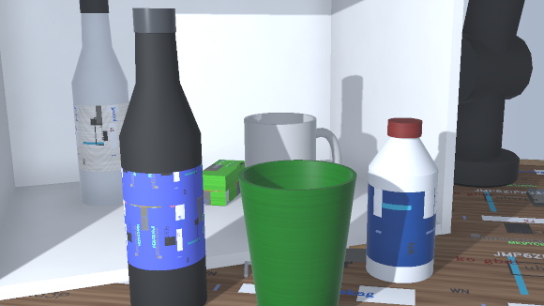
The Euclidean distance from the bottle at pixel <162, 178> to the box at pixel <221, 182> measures 9.9 in.
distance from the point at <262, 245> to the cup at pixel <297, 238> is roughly 1.1 in
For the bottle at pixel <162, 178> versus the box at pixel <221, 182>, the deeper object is the box.
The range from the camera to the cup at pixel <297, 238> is 16.8 in.
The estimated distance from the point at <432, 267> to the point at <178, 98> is 10.6 in.
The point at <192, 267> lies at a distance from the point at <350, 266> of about 6.3 in.
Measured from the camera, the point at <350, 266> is 22.2 in away.
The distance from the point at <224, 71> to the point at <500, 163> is 15.5 in.
